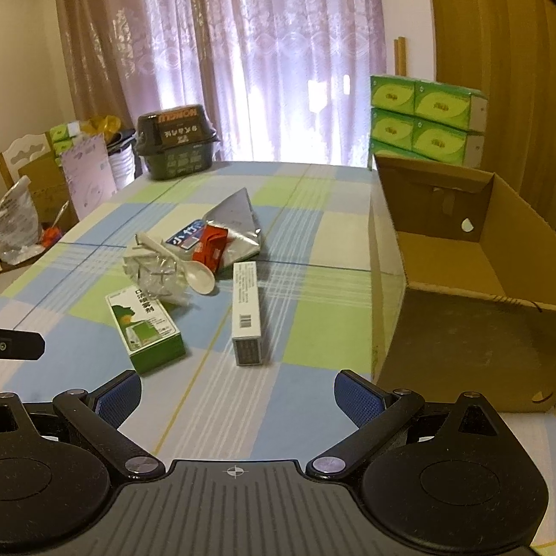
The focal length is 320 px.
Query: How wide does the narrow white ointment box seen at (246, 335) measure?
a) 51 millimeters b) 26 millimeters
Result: b)
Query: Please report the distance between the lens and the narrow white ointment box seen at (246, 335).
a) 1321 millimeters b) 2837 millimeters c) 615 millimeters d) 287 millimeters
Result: d)
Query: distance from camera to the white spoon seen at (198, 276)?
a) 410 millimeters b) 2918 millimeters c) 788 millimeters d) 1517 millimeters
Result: a)
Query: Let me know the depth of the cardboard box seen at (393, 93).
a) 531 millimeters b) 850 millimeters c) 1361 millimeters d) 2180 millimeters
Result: a)
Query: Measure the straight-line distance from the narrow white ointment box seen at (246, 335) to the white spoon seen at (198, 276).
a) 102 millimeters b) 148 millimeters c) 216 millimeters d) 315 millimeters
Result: b)
